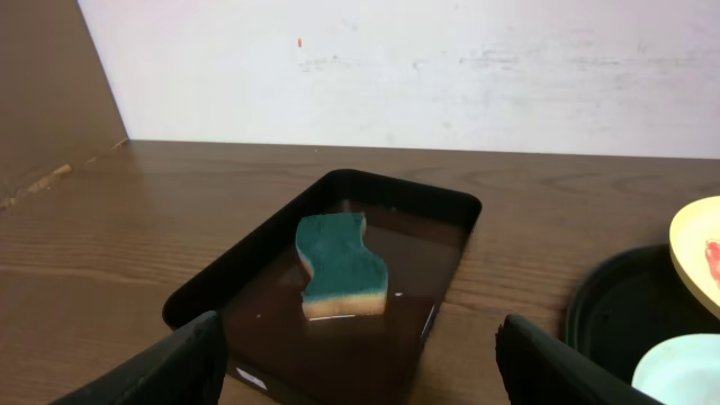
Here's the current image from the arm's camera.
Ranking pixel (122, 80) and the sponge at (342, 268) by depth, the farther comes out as pixel (122, 80).
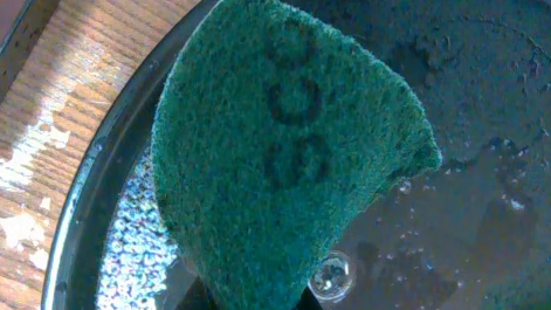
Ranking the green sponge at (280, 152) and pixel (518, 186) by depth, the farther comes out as pixel (518, 186).
